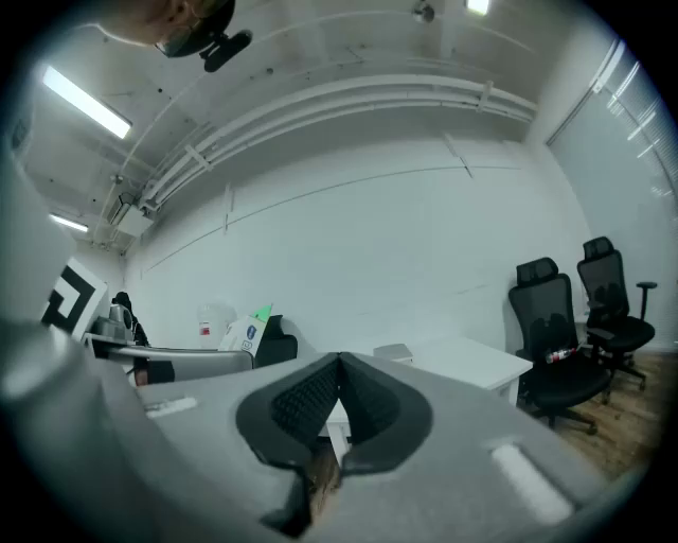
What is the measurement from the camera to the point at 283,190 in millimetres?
1413

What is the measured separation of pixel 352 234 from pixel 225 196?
1641 mm

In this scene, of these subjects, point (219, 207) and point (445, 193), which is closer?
point (445, 193)

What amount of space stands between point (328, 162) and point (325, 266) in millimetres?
1059

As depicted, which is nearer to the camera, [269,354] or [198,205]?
[269,354]

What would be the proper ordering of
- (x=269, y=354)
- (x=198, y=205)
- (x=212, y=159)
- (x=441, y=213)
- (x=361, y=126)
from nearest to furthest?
(x=269, y=354), (x=441, y=213), (x=212, y=159), (x=361, y=126), (x=198, y=205)

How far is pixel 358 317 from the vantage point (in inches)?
42.74

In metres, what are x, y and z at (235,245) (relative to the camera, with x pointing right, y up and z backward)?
(-1.023, 0.262, -1.390)

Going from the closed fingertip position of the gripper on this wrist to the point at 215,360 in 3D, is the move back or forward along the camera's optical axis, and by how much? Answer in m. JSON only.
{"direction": "back", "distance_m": 0.019}

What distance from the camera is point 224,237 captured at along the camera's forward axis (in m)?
1.446

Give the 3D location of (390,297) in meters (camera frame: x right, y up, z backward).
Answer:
(0.349, -0.176, -1.071)

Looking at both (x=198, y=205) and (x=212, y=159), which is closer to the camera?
(x=212, y=159)

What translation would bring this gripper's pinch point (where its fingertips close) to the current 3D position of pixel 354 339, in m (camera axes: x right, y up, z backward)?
(0.106, -0.421, -0.957)

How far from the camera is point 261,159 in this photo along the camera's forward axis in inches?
62.72

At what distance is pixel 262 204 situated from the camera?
142.7cm

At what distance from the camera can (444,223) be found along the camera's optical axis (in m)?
1.088

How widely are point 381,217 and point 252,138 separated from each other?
4.849ft

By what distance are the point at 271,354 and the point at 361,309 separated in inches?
28.05

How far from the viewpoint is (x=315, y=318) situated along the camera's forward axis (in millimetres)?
1135

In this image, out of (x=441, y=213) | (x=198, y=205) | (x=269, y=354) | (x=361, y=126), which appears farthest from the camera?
(x=198, y=205)

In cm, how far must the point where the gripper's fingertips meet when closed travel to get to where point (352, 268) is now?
105.4

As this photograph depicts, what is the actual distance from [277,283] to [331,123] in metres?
1.973

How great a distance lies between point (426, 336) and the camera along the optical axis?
978mm

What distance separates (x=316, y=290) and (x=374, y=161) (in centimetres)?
127.9

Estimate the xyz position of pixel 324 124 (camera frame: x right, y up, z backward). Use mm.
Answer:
(-190, 1816, -1544)

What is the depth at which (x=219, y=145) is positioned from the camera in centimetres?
117.5

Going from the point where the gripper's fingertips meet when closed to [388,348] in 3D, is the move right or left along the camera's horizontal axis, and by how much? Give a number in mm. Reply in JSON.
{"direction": "right", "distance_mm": 300}
